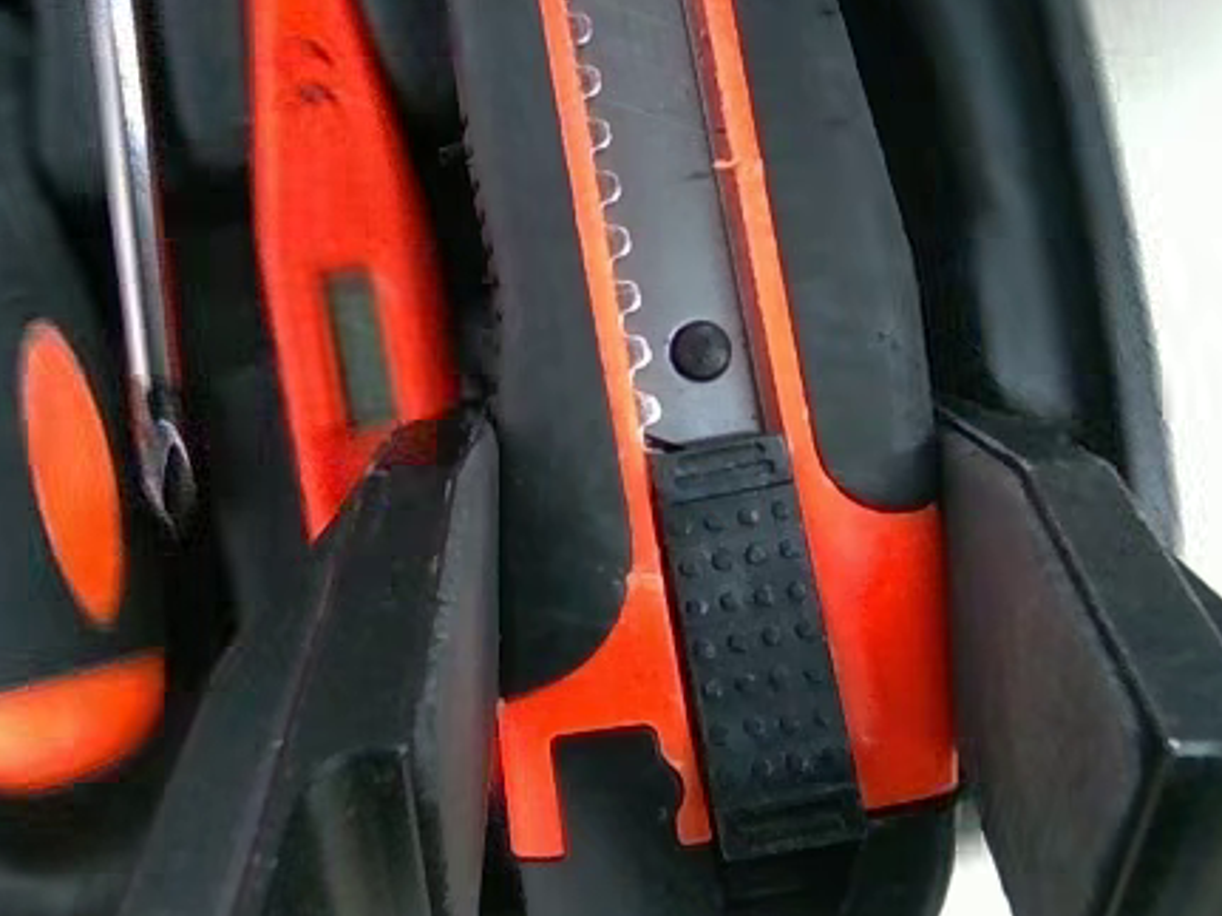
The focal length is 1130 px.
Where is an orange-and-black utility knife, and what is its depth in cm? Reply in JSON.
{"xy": [676, 233], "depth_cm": 10.2}
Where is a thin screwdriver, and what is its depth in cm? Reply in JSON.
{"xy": [109, 123], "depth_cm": 12.0}
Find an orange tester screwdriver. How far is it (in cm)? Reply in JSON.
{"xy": [321, 233], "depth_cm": 11.1}
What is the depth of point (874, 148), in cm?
10.5
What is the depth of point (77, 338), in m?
0.115
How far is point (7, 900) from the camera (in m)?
0.109
